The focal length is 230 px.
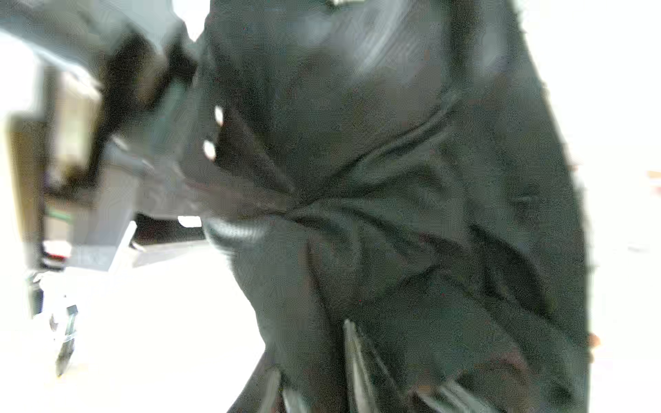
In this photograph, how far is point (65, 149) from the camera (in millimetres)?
68

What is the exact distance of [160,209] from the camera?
0.267 feet

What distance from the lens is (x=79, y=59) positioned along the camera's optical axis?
61mm

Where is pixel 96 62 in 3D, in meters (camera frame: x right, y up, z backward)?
(-0.062, 0.036, -0.064)

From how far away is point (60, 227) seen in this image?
2.99 inches

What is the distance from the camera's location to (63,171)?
7.0cm

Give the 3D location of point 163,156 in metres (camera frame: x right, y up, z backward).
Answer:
(-0.050, 0.014, -0.074)

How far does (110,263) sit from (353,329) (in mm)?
93

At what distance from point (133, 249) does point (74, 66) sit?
59mm

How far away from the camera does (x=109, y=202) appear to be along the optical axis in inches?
2.97

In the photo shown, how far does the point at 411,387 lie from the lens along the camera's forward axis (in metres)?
0.088

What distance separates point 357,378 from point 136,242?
0.303 feet

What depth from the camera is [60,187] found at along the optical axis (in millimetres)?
71

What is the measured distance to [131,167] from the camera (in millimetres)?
71

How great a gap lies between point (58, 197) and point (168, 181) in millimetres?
32

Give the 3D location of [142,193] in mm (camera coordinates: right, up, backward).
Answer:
(-59, 3, -76)

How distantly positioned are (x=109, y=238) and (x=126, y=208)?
0.014m
